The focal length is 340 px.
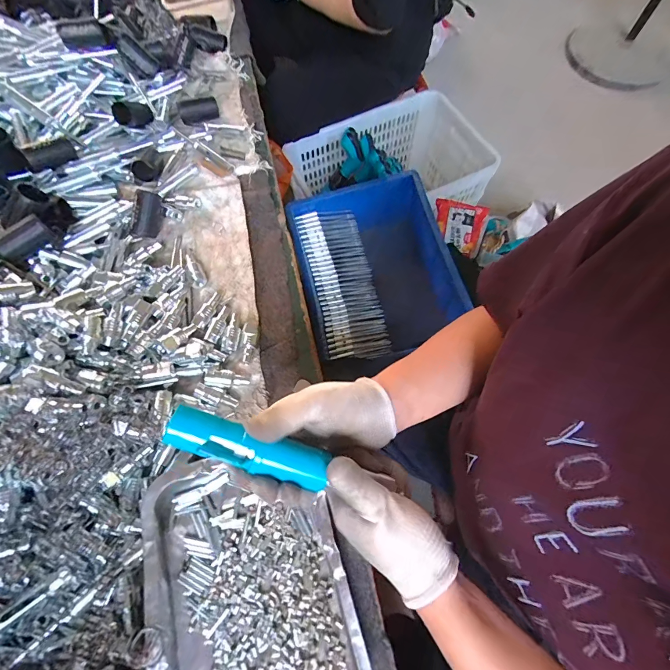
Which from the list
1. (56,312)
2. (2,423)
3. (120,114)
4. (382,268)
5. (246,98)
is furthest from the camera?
(382,268)

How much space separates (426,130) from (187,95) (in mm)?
759

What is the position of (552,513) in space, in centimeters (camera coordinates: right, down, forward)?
(15.6, 12.9, 24.4)

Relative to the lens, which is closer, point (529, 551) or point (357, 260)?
point (529, 551)

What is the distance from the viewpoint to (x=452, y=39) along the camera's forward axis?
50.61 inches

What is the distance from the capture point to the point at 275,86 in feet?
3.963

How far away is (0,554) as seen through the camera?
0.997 feet

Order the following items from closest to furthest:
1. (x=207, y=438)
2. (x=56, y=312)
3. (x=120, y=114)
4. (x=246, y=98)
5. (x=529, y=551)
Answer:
1. (x=207, y=438)
2. (x=529, y=551)
3. (x=56, y=312)
4. (x=120, y=114)
5. (x=246, y=98)

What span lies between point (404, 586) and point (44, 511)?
34.2 cm

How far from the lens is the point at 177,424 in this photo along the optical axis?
235 millimetres

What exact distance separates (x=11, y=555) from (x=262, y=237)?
43.8 cm

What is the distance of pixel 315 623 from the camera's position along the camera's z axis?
1.072 ft

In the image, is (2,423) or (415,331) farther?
(415,331)

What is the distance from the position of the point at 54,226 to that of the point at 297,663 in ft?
1.932

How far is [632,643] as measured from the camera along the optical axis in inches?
8.11

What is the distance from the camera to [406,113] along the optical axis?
1016 millimetres

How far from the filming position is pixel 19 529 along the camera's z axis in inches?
12.50

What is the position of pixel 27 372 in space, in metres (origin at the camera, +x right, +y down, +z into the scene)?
(-0.302, 0.037, 0.334)

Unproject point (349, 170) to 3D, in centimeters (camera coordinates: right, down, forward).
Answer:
(4.6, -51.4, 105.9)

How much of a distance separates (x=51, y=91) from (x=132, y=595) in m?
0.724

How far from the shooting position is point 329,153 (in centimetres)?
104.5

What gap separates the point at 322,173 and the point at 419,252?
557mm

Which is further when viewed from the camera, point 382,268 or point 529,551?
point 382,268
